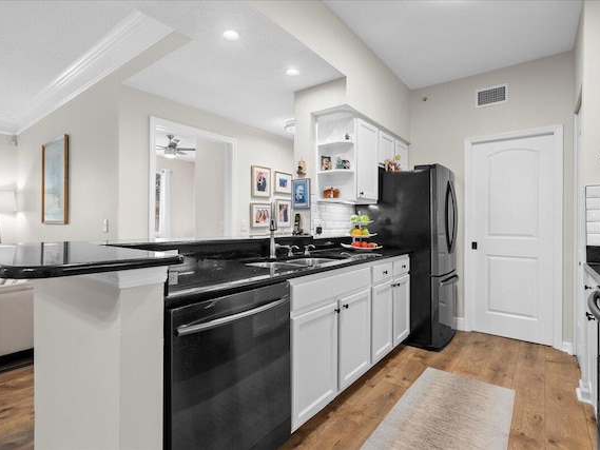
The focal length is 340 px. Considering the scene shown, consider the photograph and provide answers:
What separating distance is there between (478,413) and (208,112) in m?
3.34

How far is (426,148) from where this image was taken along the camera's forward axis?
13.3 feet

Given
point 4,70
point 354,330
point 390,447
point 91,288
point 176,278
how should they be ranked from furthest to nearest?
1. point 4,70
2. point 354,330
3. point 390,447
4. point 176,278
5. point 91,288

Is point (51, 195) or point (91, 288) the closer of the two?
point (91, 288)

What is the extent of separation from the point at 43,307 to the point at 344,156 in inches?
99.3

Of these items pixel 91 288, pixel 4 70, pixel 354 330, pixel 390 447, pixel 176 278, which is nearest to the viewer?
pixel 91 288

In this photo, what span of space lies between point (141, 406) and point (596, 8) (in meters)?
3.41

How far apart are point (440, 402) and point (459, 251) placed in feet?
6.56

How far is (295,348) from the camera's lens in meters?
1.69

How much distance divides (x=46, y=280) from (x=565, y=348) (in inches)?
159

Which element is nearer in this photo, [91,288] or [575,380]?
[91,288]

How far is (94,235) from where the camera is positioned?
3288mm

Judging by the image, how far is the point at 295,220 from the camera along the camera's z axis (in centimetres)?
308

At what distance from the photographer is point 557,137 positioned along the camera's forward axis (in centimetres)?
327

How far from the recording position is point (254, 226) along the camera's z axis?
3532 millimetres

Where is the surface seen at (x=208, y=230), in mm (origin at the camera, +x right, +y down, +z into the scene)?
(-986, 57, 3653)

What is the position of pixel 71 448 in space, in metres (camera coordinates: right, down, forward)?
(-0.78, 0.76, 1.16)

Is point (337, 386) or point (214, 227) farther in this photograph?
point (214, 227)

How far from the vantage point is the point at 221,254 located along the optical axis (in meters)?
2.22

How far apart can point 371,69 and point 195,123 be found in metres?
1.80

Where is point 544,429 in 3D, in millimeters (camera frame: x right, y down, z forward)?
(1383, 1157, 1926)

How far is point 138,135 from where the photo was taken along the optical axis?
3.04 metres

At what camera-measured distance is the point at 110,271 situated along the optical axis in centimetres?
91
